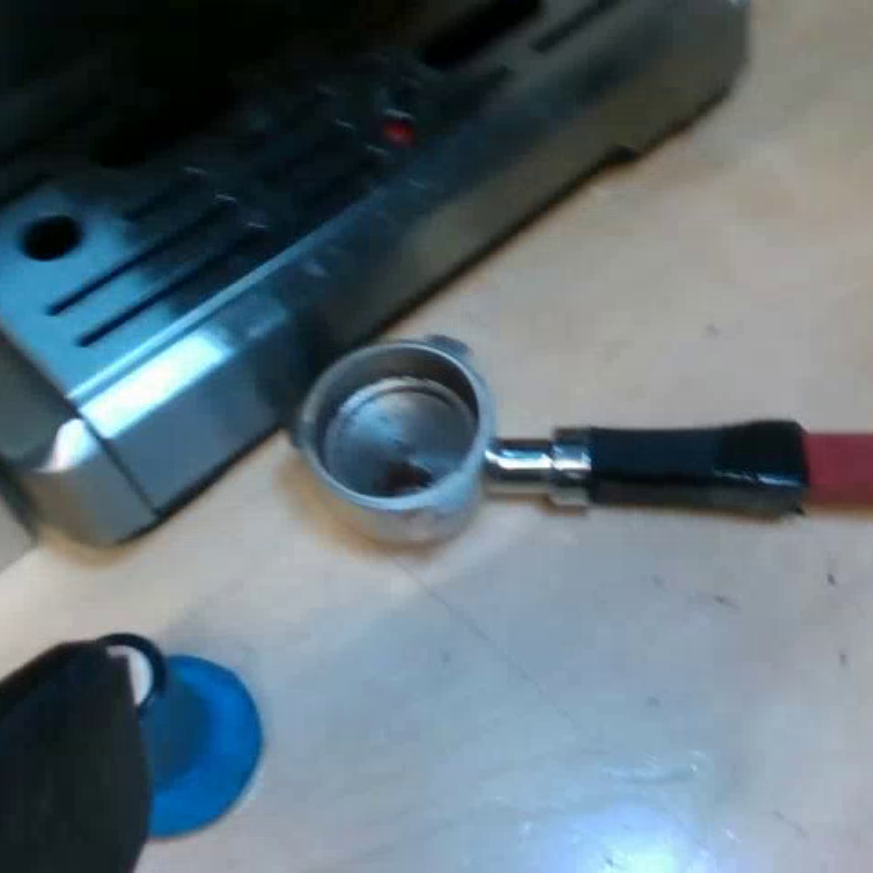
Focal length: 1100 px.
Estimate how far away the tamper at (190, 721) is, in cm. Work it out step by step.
Real span: about 4.7 cm
Opposite edges: (174, 656), (216, 820)
Span in the image = sqrt((216 - 174)^2 + (820 - 656)^2) = 169 px
Distance = focal length * real span / span in the image = 1100 * 4.7 / 169 = 30.6 cm
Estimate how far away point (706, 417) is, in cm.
38.9
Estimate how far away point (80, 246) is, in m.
0.340
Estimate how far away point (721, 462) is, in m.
0.354
